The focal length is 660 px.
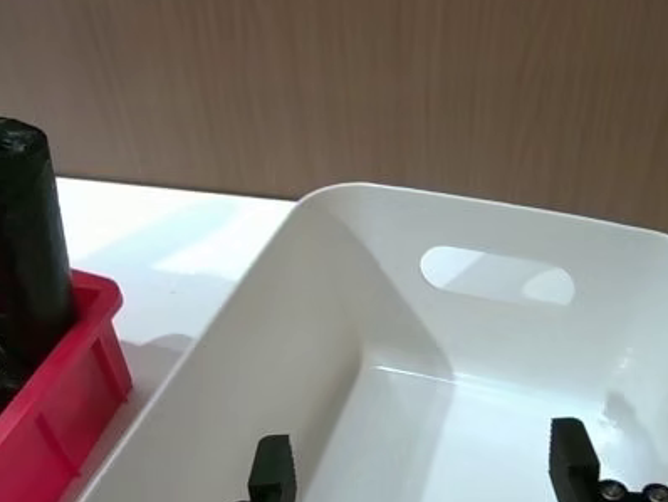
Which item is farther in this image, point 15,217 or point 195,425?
point 15,217

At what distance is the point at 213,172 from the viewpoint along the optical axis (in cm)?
52.8

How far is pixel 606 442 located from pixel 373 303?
0.469 feet

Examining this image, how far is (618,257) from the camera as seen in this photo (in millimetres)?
294

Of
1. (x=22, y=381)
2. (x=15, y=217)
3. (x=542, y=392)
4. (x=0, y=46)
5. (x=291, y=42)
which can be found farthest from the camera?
(x=0, y=46)

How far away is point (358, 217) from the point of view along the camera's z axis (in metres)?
0.333

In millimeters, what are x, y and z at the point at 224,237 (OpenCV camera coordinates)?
(-79, -10, 494)

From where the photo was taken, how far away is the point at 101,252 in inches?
19.24

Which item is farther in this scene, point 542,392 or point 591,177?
point 591,177

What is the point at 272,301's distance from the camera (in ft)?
1.004

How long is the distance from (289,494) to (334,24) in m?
0.338

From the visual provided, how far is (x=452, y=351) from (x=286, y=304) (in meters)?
0.107

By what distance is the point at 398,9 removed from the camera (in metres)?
0.407

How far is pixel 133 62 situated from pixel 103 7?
0.041 m

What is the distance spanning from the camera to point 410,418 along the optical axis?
1.174 ft

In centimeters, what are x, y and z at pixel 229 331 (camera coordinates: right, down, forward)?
(-4.2, 3.2, 27.3)

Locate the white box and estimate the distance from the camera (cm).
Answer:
[375,222], 33.3 cm

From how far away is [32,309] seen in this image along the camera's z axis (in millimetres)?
312
